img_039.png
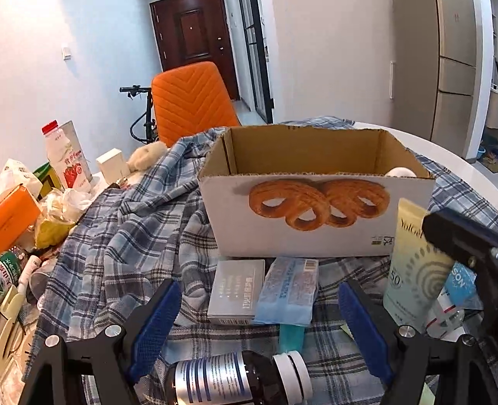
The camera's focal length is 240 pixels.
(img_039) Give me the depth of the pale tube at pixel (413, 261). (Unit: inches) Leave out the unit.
4.6
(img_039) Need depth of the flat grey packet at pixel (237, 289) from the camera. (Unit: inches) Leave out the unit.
7.7
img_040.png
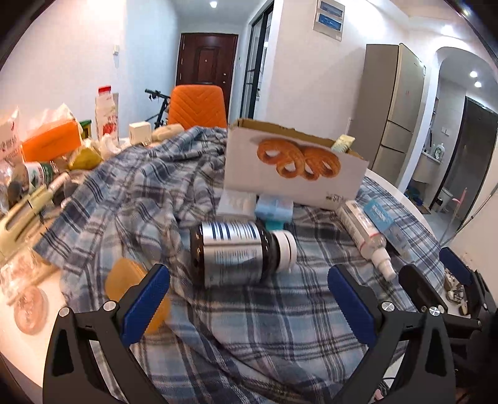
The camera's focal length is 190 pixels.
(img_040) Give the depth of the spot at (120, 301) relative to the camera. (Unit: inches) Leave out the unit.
2.5
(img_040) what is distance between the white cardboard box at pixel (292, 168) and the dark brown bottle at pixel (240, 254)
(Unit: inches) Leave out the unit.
6.5
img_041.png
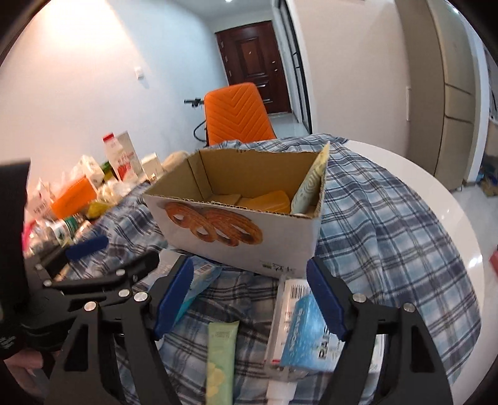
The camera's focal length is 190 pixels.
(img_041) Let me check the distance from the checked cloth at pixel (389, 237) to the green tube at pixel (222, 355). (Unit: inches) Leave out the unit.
9.5
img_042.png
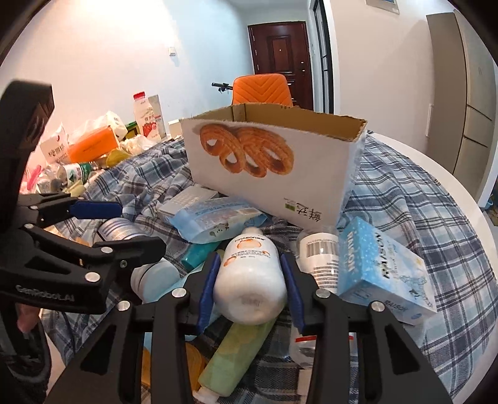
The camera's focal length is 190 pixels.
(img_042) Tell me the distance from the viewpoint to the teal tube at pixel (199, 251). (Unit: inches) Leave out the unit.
6.6
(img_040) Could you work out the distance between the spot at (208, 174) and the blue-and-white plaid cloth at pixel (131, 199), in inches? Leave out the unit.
5.0
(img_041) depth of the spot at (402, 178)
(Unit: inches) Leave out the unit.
11.2
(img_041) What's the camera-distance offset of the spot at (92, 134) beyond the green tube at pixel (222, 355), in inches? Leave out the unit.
23.8
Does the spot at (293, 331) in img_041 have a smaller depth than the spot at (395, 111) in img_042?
yes
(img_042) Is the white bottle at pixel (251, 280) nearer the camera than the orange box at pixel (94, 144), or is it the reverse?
white bottle
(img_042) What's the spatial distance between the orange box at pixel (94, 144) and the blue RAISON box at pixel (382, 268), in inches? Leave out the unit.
24.3
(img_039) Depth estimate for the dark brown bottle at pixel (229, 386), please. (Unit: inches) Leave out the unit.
4.0
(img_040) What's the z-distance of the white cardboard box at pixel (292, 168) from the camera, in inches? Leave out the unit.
10.1
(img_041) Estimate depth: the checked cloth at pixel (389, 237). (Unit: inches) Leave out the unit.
7.9
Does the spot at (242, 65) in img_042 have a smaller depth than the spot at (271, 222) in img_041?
no
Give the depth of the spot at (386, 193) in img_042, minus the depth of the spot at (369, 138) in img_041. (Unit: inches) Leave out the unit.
-46.3
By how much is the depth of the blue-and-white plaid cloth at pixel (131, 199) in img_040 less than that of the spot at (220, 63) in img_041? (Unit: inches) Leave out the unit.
107.9
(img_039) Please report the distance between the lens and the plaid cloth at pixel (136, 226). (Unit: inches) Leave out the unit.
11.4
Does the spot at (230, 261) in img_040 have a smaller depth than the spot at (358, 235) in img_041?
yes
